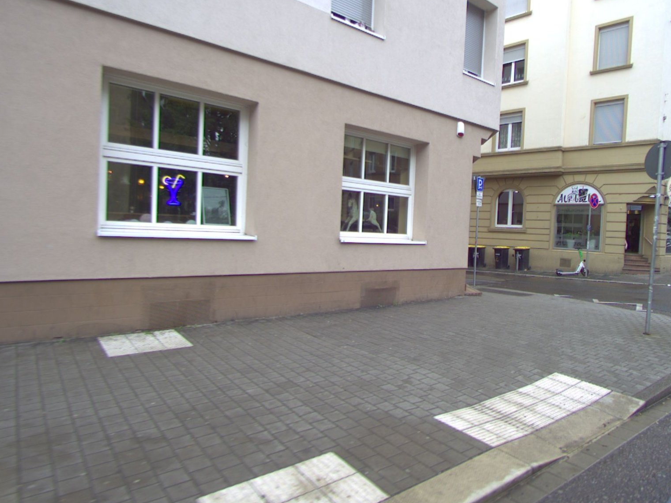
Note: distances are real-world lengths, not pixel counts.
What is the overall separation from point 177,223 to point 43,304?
6.17 ft

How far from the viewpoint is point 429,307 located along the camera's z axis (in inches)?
316

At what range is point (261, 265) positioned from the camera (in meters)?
6.93

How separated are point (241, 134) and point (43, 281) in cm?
329

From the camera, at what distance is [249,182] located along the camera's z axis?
700 cm

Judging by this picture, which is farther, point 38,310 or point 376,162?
point 376,162

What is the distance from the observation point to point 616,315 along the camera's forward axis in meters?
7.92

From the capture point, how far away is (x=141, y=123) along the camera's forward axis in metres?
6.98

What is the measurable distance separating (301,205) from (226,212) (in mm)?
1199

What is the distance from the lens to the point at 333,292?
25.5 ft

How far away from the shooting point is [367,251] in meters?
8.16

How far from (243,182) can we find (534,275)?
48.0 feet

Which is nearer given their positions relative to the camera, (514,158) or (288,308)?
(288,308)

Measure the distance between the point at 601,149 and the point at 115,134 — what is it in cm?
1886

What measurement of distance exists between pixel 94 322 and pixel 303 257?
3071mm

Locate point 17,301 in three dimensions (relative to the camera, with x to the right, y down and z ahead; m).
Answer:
(-3.59, 0.54, 5.24)

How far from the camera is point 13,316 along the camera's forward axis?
5.23 meters

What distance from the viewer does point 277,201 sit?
7009mm

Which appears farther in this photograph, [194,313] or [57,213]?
[194,313]

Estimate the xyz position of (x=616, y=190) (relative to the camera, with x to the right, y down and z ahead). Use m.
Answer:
(11.86, -2.46, 17.68)

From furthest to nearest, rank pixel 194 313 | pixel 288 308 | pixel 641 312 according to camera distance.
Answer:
1. pixel 641 312
2. pixel 288 308
3. pixel 194 313

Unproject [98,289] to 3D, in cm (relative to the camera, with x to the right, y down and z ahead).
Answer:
(-295, 45, 571)

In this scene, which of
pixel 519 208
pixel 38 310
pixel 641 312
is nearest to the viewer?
pixel 38 310
